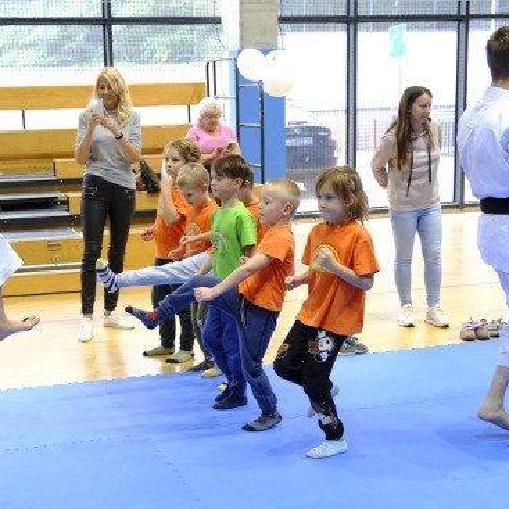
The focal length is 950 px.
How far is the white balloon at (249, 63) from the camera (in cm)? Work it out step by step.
Edges: (251, 48), (251, 81)
Real size ≈ 31.5 cm
Size in pixels = 81 − 48 = 33 px
Depth = focal length × real size / size in pixels = 950 × 31.5 / 33 = 906.8 cm
